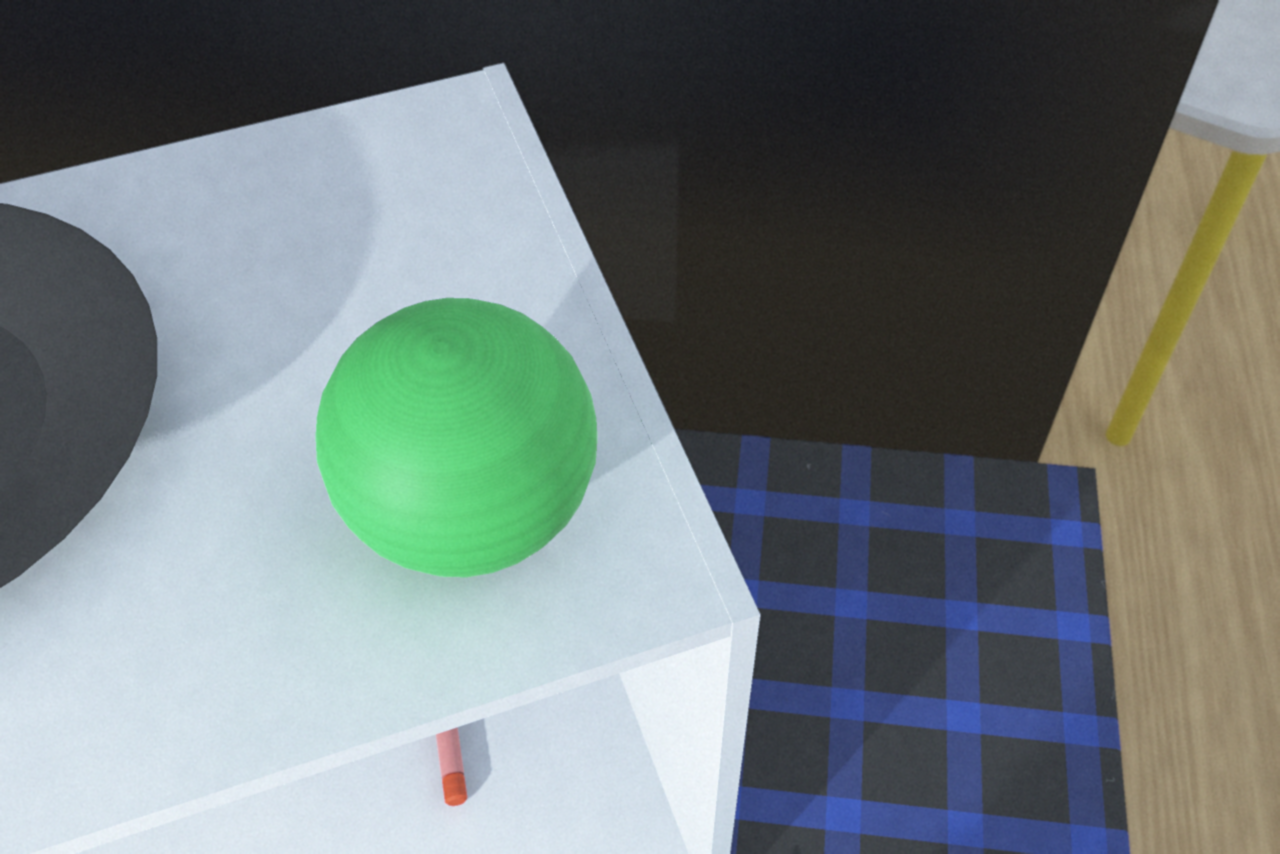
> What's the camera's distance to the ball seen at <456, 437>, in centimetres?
about 29.4 cm
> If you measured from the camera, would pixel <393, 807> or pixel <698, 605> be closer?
pixel <698, 605>
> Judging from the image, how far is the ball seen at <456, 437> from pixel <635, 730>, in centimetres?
about 28.3 cm
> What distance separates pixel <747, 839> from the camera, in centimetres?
about 52.9 cm
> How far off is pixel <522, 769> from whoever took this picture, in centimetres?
about 53.9 cm
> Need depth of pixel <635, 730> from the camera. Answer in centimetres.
about 54.8 cm
